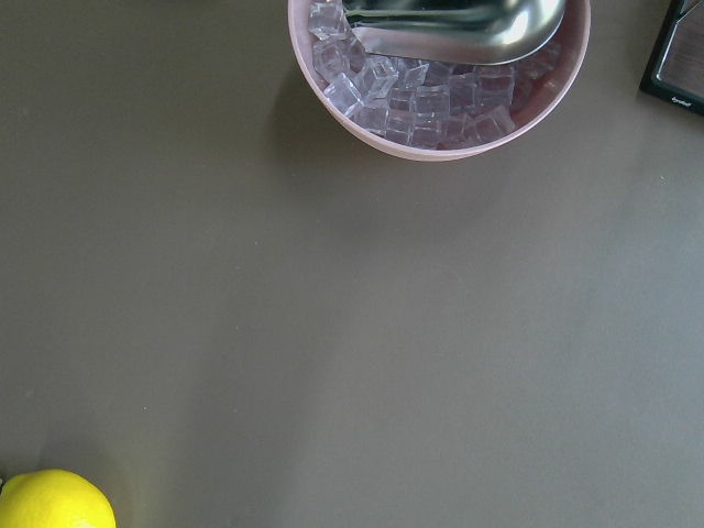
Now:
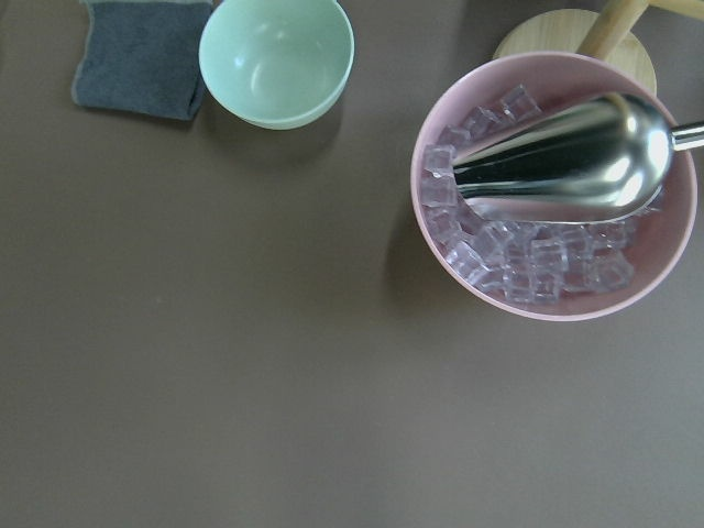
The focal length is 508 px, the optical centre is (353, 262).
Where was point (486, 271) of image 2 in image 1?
[363, 106]
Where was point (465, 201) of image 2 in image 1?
[354, 34]
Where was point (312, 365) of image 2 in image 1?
[181, 201]
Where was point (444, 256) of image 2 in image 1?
[322, 89]
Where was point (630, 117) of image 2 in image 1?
out of view
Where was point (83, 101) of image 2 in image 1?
out of view
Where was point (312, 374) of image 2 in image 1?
[180, 210]
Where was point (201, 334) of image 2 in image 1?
[68, 154]
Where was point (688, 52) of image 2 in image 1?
out of view
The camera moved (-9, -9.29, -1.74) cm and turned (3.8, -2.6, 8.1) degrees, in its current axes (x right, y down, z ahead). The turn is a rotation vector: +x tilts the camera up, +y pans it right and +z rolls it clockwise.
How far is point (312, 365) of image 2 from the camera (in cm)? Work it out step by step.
Match in image 1: (181, 201)
Lens distortion: small
Without the rotation = (181, 201) rotated by (-3.8, 2.6, -8.1) degrees = (203, 258)
Disparity in x = 203 - 312 = -109 px
Pixels from centre = 203 - 353 = -150 px
Depth = (focal length * move right - pixels from centre * move ahead) / disparity = (508 * (-9) - (-150) * (-1.74)) / (-109) = (-4572 - 261) / (-109) = -4833 / (-109) = 44.3 cm
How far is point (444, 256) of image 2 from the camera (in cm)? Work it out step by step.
Match in image 1: (322, 89)
Lens distortion: small
Without the rotation = (322, 89) rotated by (-3.8, 2.6, -8.1) degrees = (324, 130)
Disparity in y = 130 - 256 = -126 px
Pixels from centre = 130 - 262 = -132 px
Depth = (focal length * move down - pixels from centre * move ahead) / disparity = (508 * (-9.29) - (-132) * (-1.74)) / (-126) = (-4719.32 - 229.68) / (-126) = -4949 / (-126) = 39.3 cm
